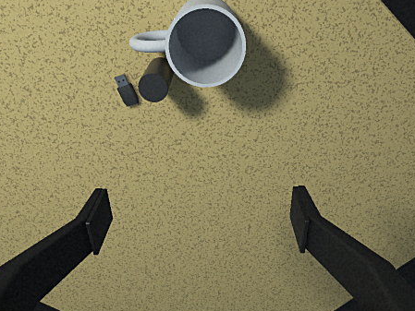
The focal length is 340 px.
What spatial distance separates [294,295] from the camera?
1.832ft

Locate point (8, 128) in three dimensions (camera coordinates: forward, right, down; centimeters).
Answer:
(41.3, -23.8, -3.3)

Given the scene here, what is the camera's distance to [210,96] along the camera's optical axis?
39.4cm

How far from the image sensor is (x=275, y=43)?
0.366m

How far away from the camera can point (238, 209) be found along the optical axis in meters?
0.473

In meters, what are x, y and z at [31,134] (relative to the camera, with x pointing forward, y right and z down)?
(0.417, -0.211, -0.026)

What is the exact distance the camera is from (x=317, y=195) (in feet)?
1.512

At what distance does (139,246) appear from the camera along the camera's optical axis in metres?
0.506

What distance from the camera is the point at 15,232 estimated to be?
1.616 ft

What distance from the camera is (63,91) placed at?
39.2 cm

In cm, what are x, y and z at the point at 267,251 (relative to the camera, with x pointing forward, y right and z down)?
(51.1, 9.0, 14.4)

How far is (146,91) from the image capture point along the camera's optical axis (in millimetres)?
324

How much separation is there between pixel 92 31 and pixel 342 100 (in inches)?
11.23

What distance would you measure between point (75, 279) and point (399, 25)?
554 millimetres
